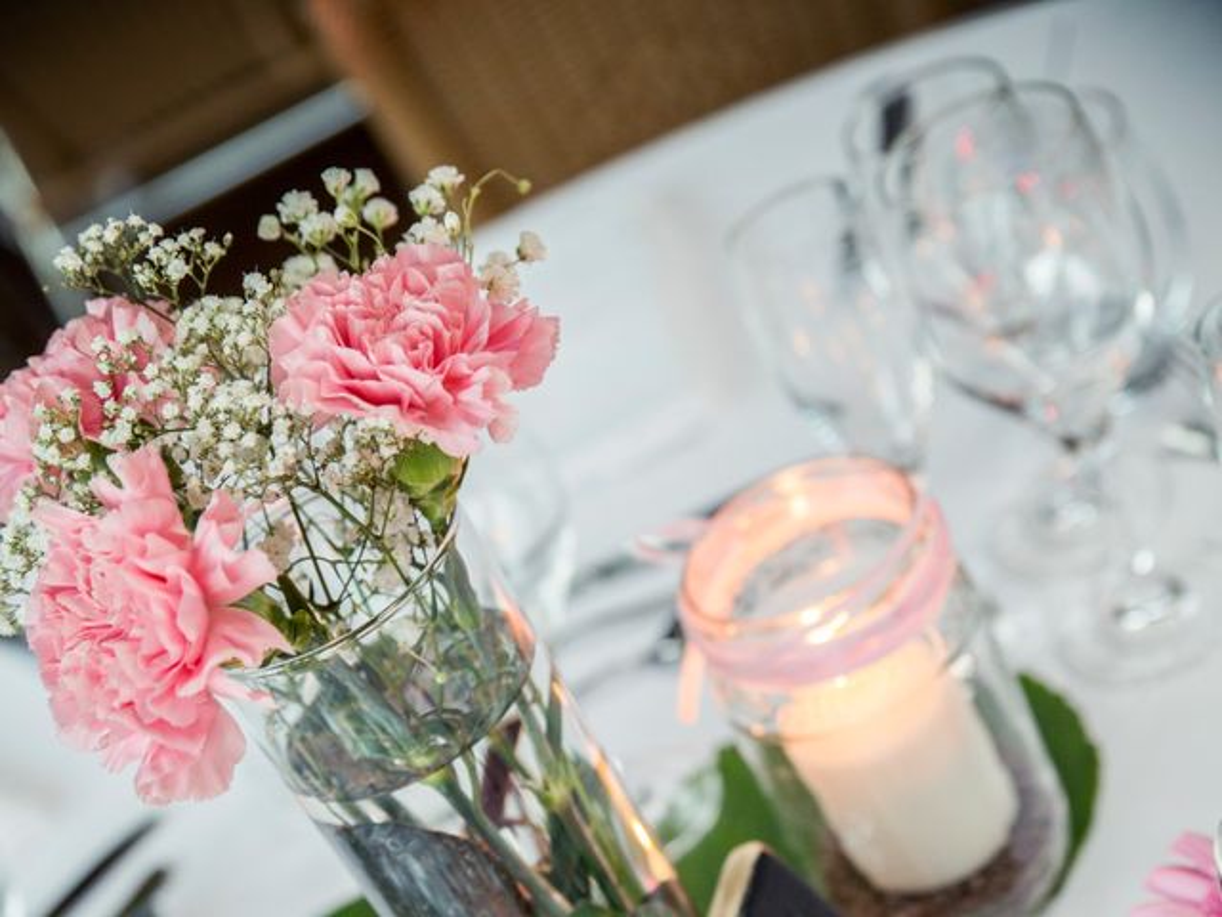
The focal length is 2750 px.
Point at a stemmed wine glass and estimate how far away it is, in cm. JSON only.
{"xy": [1047, 335], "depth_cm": 82.7}
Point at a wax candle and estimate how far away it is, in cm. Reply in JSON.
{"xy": [902, 770], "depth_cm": 72.7}
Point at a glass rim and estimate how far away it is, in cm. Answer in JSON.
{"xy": [774, 493], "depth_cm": 75.4}
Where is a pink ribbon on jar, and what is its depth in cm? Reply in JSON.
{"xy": [837, 612], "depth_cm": 69.9}
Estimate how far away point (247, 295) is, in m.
0.602
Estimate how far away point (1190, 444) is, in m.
0.849
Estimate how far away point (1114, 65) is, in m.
1.030
